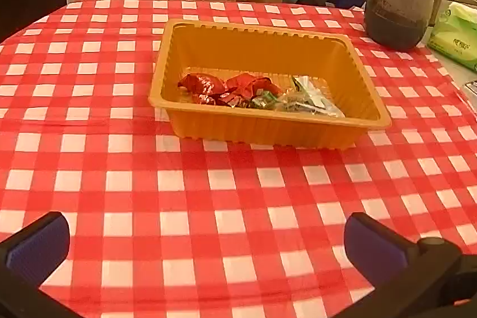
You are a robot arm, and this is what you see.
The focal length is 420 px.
(1) Is the orange plastic tray seen at 223,50 slimmer than 0.65 m?
Solution: Yes.
(2) What camera-frame translation would place the orange plastic tray seen at 223,50 exactly where the dark red snack packet seen at 197,83 is (left/right, up/down, forward/back)?
Solution: Left: 0.036 m / down: 0.054 m / back: 0.066 m.
